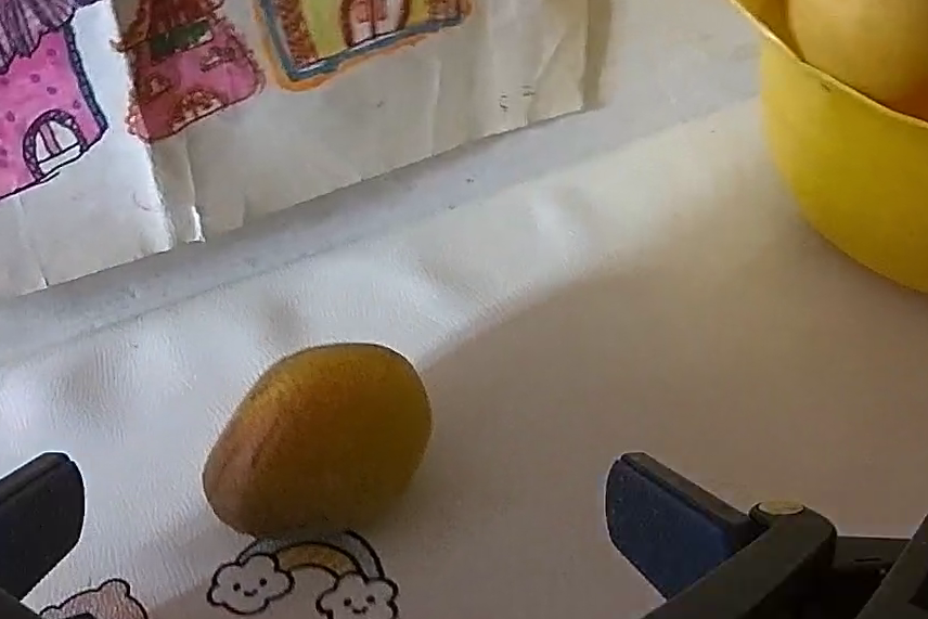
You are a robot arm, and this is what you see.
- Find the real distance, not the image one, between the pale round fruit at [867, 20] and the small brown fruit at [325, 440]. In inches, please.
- 7.9 in
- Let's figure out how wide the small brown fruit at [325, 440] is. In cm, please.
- 6.5 cm
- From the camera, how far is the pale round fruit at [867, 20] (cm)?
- 19.7 cm
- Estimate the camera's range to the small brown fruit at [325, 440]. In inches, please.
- 8.6 in
